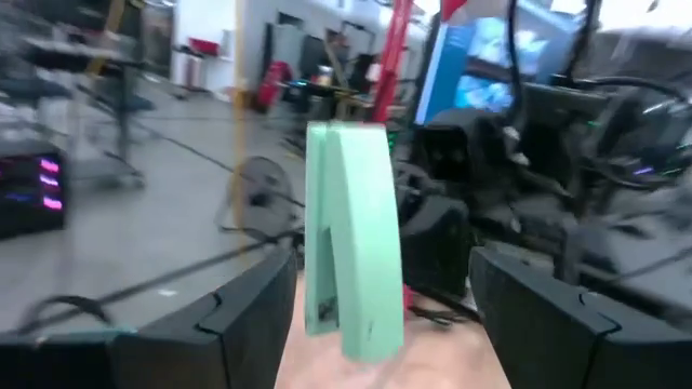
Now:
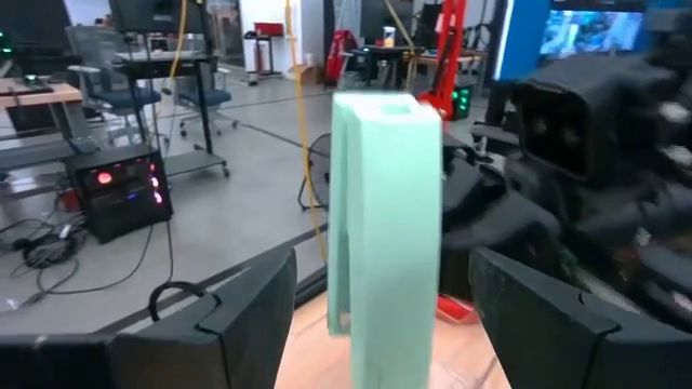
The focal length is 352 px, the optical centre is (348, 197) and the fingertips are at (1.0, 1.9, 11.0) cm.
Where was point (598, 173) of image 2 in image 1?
[478, 179]
